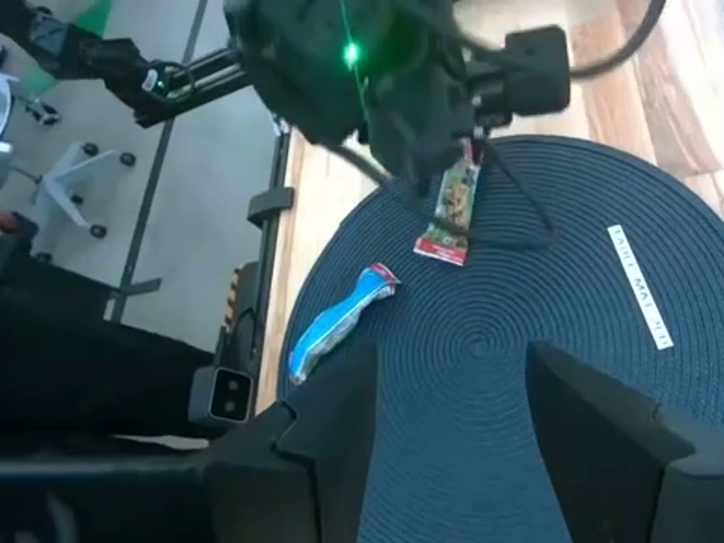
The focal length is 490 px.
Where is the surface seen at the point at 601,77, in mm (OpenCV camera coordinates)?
(208, -169, 408)

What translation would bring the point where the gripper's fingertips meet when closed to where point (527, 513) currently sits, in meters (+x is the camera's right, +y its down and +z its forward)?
(0.086, 0.137, 0.197)

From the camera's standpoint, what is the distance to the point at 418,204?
445 millimetres

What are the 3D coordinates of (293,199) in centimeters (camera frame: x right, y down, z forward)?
(-7.3, -7.7, 53.8)

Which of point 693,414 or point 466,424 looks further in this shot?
point 466,424

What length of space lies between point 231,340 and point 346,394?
0.404 m

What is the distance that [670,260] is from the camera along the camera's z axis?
32.0cm

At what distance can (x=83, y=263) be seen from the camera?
2.340 m

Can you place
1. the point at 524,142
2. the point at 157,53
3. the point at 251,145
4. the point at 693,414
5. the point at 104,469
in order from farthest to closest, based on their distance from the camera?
the point at 157,53, the point at 251,145, the point at 524,142, the point at 693,414, the point at 104,469

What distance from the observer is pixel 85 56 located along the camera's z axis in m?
0.639

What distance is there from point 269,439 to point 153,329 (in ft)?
6.635

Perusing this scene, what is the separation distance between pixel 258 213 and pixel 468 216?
0.810ft

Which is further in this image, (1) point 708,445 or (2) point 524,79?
(2) point 524,79

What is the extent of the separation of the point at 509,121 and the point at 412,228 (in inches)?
5.70

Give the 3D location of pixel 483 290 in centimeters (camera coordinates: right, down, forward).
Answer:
(9.7, 1.5, 38.2)

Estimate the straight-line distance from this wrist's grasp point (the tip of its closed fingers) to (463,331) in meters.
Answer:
0.276

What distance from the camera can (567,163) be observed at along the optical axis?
1.273 ft

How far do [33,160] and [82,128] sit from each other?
394 mm

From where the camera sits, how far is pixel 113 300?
82.92 inches

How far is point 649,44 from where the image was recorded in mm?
396

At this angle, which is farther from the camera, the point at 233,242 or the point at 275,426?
the point at 233,242

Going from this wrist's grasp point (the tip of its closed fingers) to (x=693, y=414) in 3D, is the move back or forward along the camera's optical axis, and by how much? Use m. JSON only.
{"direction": "forward", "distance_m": 0.173}

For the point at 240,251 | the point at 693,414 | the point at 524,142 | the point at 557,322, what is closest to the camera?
the point at 693,414

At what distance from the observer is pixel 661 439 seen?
5.9 cm

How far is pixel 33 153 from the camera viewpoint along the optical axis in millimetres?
3123

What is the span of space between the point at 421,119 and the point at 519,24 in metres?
0.294

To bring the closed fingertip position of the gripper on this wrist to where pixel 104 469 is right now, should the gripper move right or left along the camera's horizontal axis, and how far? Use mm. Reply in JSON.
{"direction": "left", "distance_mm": 39}
